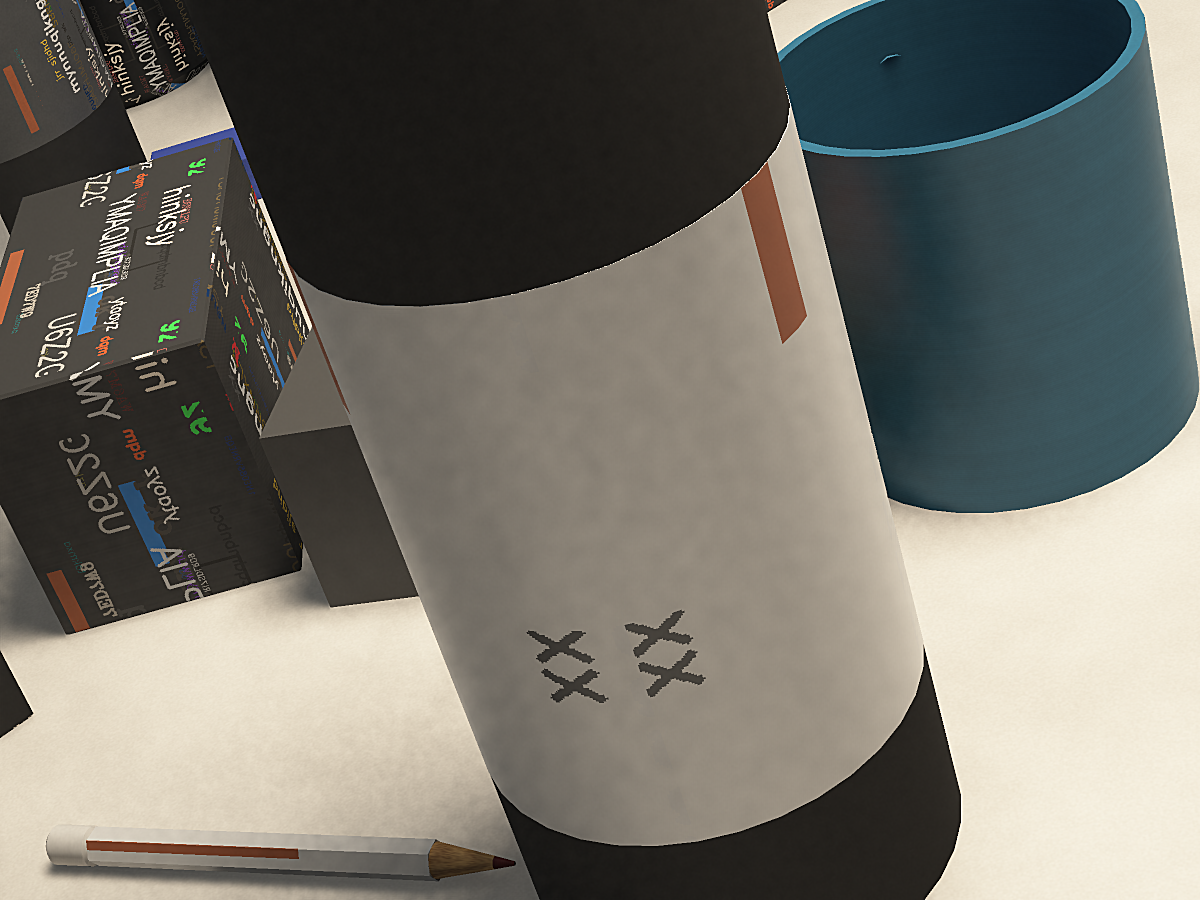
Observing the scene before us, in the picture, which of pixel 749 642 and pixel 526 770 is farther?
pixel 526 770

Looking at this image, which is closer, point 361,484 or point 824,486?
point 824,486

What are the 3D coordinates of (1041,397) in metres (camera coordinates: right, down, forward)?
(0.099, -0.012, 0.506)

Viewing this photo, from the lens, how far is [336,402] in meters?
0.543

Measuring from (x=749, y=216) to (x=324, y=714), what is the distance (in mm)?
222

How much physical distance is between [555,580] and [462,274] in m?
0.059

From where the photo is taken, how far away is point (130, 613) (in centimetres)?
58.6

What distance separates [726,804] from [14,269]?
302 mm

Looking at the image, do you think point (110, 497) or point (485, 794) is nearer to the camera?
point (485, 794)

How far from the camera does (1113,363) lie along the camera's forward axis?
19.99 inches

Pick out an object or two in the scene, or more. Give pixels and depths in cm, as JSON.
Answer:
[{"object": "mug", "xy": [999, 242], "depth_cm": 48.5}]

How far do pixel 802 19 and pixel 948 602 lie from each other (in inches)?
13.50

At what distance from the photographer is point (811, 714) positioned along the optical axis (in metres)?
0.394

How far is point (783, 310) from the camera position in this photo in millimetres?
363

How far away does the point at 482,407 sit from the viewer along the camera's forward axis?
0.354 meters

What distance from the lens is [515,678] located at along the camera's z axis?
15.37 inches

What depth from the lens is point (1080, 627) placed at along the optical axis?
1.584ft

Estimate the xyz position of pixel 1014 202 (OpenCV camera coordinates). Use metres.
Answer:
(0.088, -0.053, 0.480)
